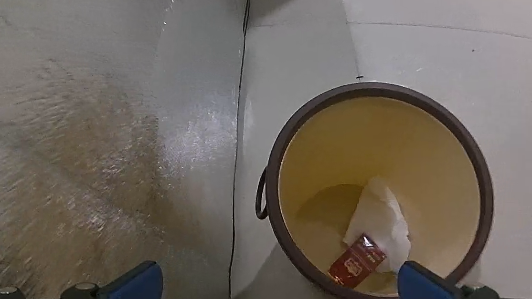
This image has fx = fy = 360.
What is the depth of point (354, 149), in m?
0.494
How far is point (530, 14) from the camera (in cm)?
80.4
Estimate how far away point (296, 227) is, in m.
0.590
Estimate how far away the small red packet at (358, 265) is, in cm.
57.6
